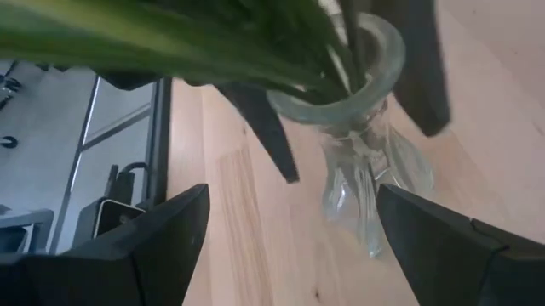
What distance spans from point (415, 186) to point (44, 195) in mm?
2541

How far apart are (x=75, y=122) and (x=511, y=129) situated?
2810 millimetres

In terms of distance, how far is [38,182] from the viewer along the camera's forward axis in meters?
2.12

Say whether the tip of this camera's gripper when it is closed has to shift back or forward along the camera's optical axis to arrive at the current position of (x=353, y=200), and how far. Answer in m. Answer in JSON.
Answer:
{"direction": "forward", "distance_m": 0.068}

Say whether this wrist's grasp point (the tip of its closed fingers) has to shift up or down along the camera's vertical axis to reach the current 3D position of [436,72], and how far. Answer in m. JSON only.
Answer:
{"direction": "up", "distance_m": 0.040}

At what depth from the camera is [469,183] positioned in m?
0.15

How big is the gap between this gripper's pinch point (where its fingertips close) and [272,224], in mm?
96

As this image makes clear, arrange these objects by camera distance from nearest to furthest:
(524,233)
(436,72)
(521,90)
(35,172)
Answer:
(436,72), (524,233), (521,90), (35,172)

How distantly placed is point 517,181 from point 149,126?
0.33 meters

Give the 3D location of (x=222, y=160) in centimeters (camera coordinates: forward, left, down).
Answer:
(25.1, 4.4, 0.7)

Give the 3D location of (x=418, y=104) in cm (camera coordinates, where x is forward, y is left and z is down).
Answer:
(7.8, -4.2, -1.4)

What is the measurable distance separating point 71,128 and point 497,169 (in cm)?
279.3

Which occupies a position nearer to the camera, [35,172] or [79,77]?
[35,172]

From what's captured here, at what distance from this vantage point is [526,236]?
5.24 inches

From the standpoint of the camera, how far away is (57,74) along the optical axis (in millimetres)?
3087

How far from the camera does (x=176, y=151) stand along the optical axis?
11.32 inches

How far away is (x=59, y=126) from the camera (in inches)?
95.52

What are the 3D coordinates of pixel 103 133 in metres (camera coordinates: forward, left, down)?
(2.009, 1.231, -0.141)

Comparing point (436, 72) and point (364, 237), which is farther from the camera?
point (364, 237)

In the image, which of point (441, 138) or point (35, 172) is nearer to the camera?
point (441, 138)

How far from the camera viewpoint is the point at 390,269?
153 millimetres

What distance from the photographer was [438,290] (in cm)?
7.4

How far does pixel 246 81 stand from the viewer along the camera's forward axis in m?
0.08

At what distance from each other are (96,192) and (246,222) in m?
1.87

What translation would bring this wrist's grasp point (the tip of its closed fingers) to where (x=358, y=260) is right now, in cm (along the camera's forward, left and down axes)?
(5.3, -4.1, 4.5)

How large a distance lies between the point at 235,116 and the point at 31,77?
4.40 metres

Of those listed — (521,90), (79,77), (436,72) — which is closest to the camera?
(436,72)
